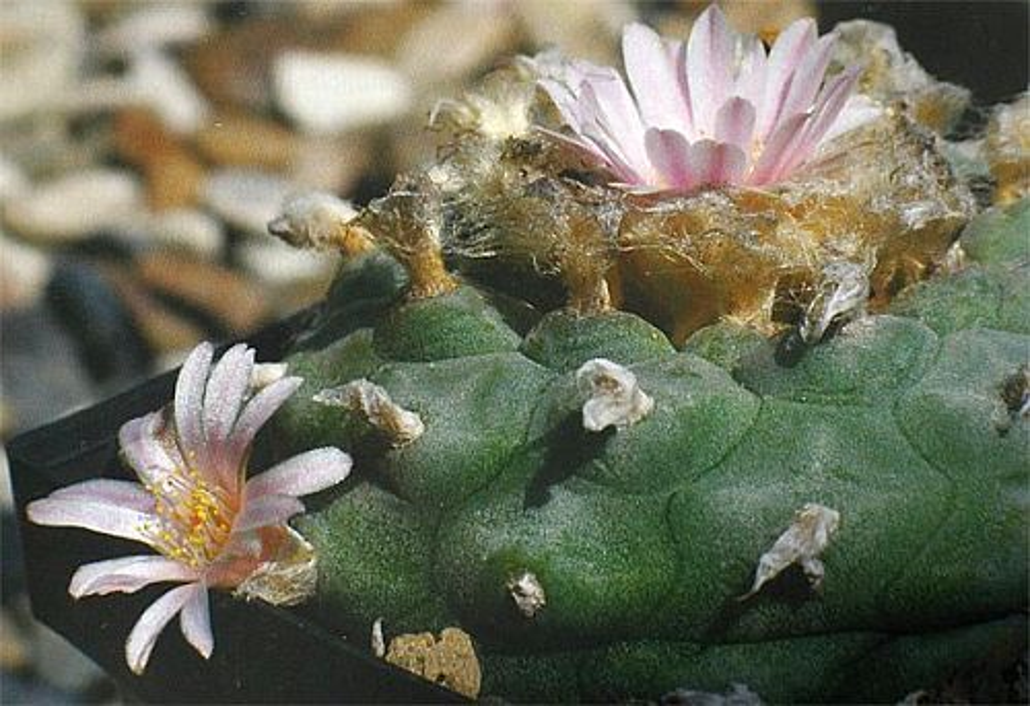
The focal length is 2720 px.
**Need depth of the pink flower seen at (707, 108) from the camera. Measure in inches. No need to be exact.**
8

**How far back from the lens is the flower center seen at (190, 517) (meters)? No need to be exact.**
0.20

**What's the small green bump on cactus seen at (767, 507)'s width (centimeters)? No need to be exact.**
2

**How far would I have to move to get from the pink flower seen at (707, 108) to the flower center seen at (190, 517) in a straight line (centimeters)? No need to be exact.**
5

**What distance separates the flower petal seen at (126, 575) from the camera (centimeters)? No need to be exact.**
20

